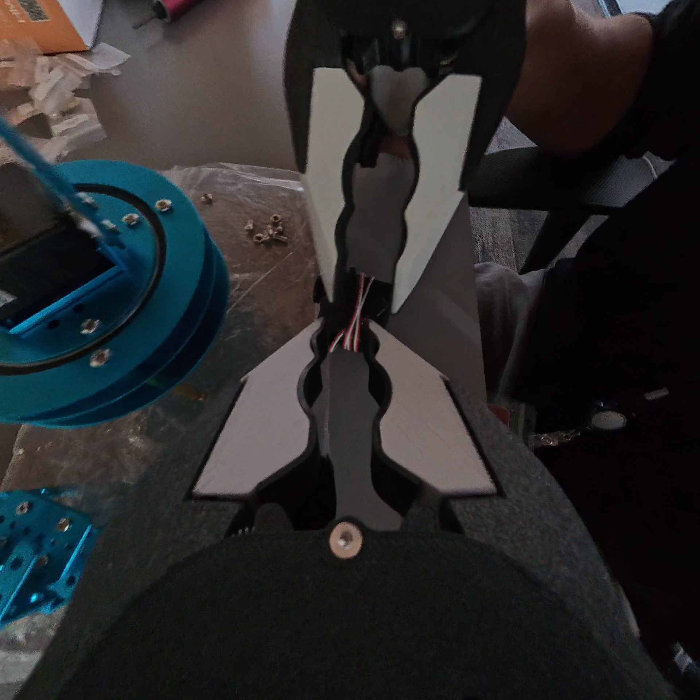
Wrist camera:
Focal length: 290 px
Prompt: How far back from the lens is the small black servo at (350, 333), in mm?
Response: About 164 mm

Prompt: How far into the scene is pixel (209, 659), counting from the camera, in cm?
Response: About 3.9 cm

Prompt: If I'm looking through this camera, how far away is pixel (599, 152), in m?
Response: About 0.314 m

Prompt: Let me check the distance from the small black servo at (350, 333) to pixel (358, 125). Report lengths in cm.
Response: About 9.6 cm

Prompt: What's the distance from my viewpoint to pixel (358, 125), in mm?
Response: About 128 mm

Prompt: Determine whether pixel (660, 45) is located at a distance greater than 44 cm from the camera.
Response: No

